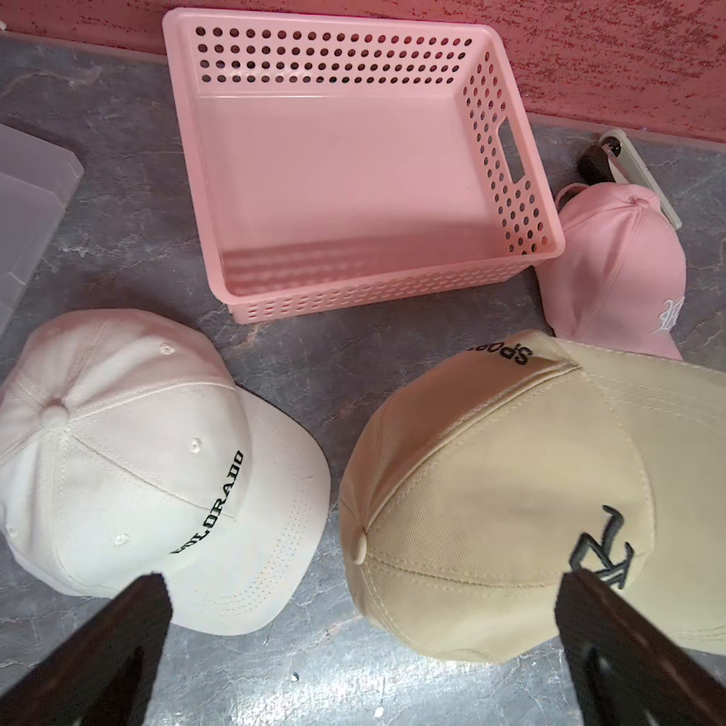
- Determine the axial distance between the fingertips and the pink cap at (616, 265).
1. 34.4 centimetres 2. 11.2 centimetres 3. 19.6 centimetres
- 1
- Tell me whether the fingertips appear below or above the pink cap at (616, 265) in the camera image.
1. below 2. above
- 1
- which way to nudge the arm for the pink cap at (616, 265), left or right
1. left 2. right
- 2
